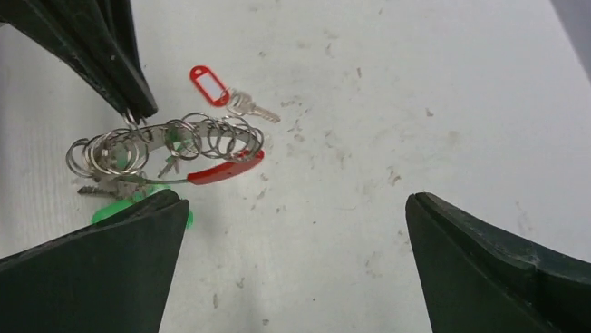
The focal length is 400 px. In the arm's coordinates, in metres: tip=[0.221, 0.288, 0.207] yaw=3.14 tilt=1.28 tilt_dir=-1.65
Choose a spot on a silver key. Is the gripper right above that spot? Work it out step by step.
Silver key: pixel (242, 106)
Where the gripper would land: (235, 265)
Error right in the image ~ -0.003 m
Error up in the image ~ 0.150 m
Image right, in the arm's axes = (cos(yaw), sin(yaw)) = (cos(3.14), sin(3.14)) = (-1.000, 0.002)
Image up, in the arm's axes = (-sin(yaw), cos(yaw)) = (-0.002, -1.000)
Move = error right * image right + error up * image up = -0.003 * (-1.000, 0.002) + 0.150 * (-0.002, -1.000) = (0.003, -0.150) m
New position = tip + move = (0.221, 0.288) + (0.003, -0.150) = (0.224, 0.138) m
Length of the move = sqrt(0.003**2 + (-0.150)**2) = 0.150 m
Lined up (within 0.02 m)? 0.150 >= 0.02, so no
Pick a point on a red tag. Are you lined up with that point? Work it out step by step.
Red tag: pixel (208, 83)
Where the gripper would land: (235, 265)
Error right in the image ~ -0.038 m
Error up in the image ~ 0.169 m
Image right, in the arm's axes = (cos(yaw), sin(yaw)) = (cos(3.14), sin(3.14)) = (-1.000, 0.002)
Image up, in the arm's axes = (-sin(yaw), cos(yaw)) = (-0.002, -1.000)
Move = error right * image right + error up * image up = -0.038 * (-1.000, 0.002) + 0.169 * (-0.002, -1.000) = (0.038, -0.169) m
New position = tip + move = (0.221, 0.288) + (0.038, -0.169) = (0.259, 0.119) m
Length of the move = sqrt(0.038**2 + (-0.169)**2) = 0.173 m
Lined up (within 0.02 m)? 0.173 >= 0.02, so no
